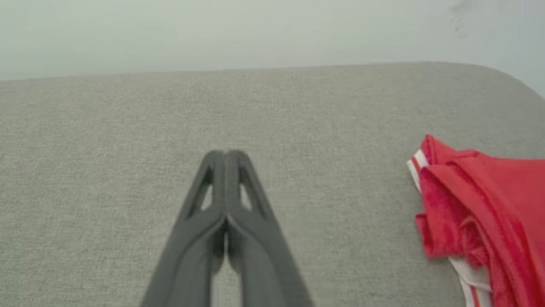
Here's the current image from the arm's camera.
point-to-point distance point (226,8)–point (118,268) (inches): 19
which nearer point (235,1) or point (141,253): point (141,253)
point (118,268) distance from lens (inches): 10
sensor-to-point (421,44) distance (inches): 26
